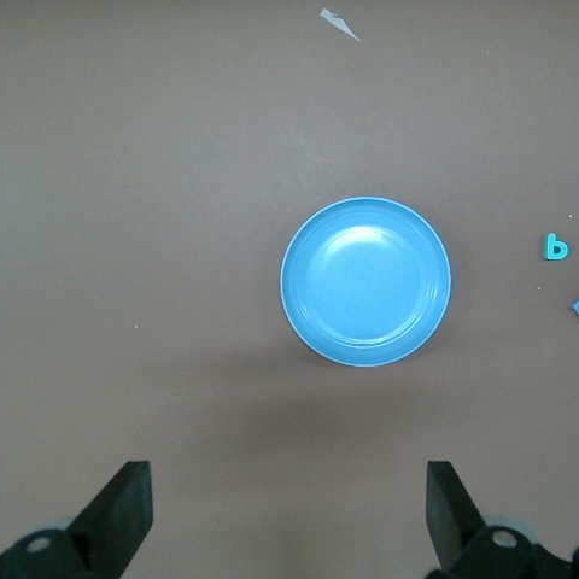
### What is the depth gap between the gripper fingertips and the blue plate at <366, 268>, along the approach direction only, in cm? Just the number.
39.8

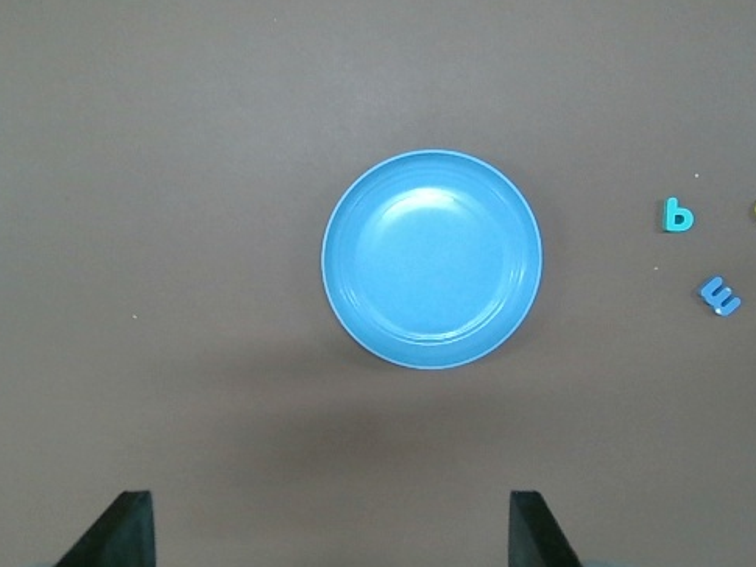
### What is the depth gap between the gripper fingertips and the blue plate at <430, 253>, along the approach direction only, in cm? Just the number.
39.9

